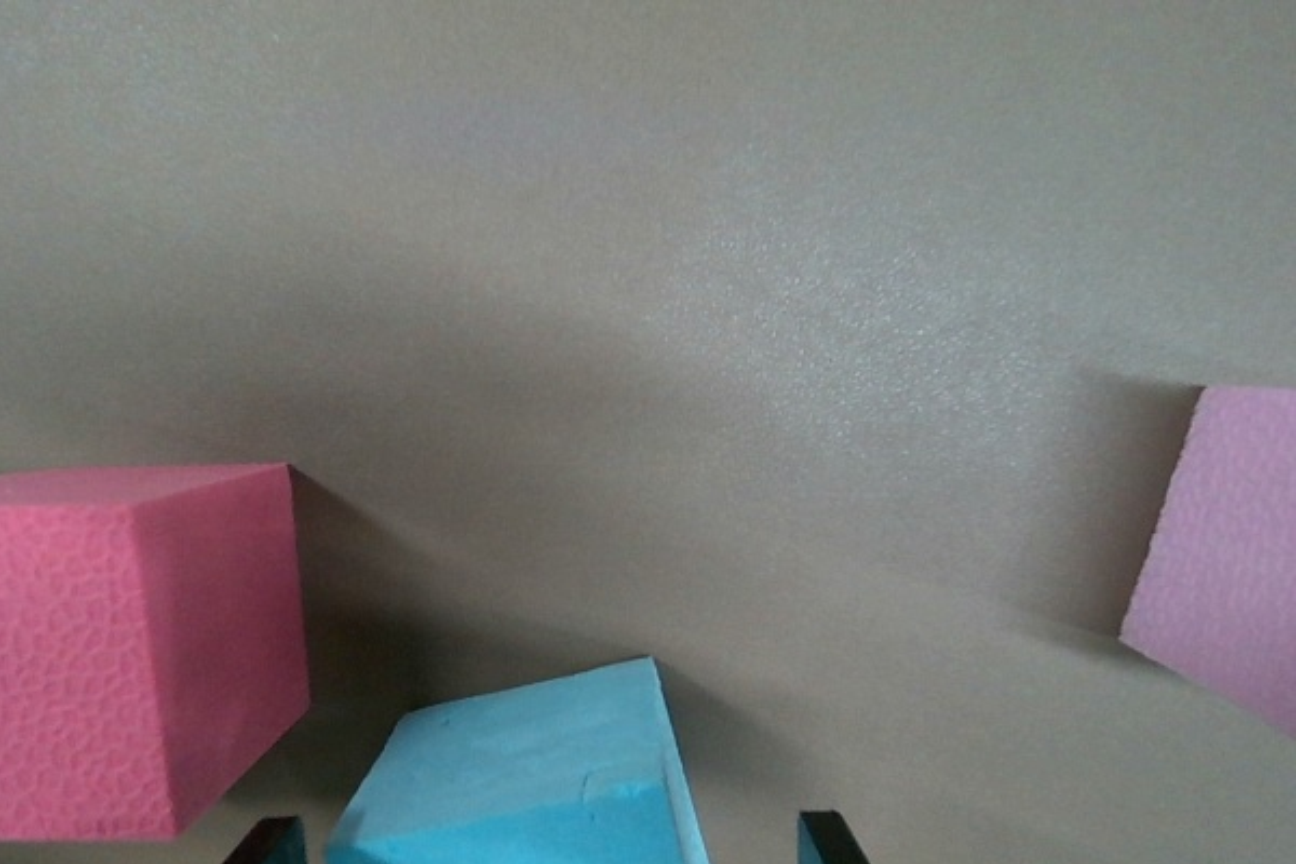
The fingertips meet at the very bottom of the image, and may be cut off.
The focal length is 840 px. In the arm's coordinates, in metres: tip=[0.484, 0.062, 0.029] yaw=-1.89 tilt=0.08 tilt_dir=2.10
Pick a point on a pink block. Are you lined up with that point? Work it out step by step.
Pink block: pixel (113, 657)
Spot straight below the gripper: (554, 826)
Error right in the image ≈ -0.067 m
Error up in the image ≈ 0.043 m
Image right, in the arm's axes = (cos(yaw), sin(yaw)) = (cos(-1.89), sin(-1.89)) = (-0.314, -0.949)
Image up, in the arm's axes = (-sin(yaw), cos(yaw)) = (0.949, -0.314)
Move = error right × image right + error up × image up = -0.067 × (-0.314, -0.949) + 0.043 × (0.949, -0.314) = (0.062, 0.050) m
Target = tip + move = (0.484, 0.062) + (0.062, 0.050) = (0.546, 0.112) m
Length of the move = √(0.062² + 0.050²) = 0.080 m
Lined up (within 0.02 m)? 0.080 ≥ 0.02, so no
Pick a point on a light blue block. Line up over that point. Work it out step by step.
Light blue block: pixel (515, 854)
Spot straight below the gripper: (554, 826)
Error right in the image ≈ -0.003 m
Error up in the image ≈ 0.009 m, after correcting for the viewing angle (in raw pixels, the point is below the landing spot)
Image right, in the arm's axes = (cos(yaw), sin(yaw)) = (cos(-1.89), sin(-1.89)) = (-0.314, -0.949)
Image up, in the arm's axes = (-sin(yaw), cos(yaw)) = (0.949, -0.314)
Move = error right × image right + error up × image up = -0.003 × (-0.314, -0.949) + 0.009 × (0.949, -0.314) = (0.009, 0.000) m
Target = tip + move = (0.484, 0.062) + (0.009, 0.000) = (0.493, 0.062) m
Length of the move = √(0.009² + 0.000²) = 0.009 m
Lined up to begin with (within 0.02 m)? 0.009 < 0.02, so yes
